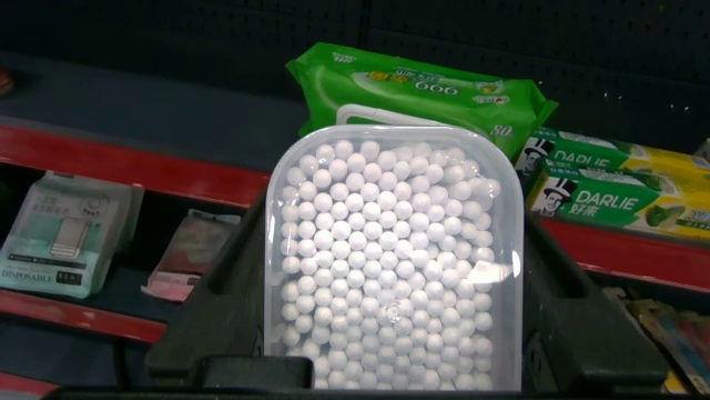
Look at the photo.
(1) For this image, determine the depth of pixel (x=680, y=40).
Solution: Roughly 50.6cm.
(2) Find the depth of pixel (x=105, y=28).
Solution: Maybe 59.8cm.
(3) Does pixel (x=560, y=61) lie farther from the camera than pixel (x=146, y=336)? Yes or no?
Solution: no
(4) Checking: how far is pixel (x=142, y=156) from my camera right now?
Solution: The camera is 36.7cm from pixel (x=142, y=156).
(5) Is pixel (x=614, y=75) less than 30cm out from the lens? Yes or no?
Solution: no
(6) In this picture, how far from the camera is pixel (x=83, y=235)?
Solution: Looks like 68.9cm.
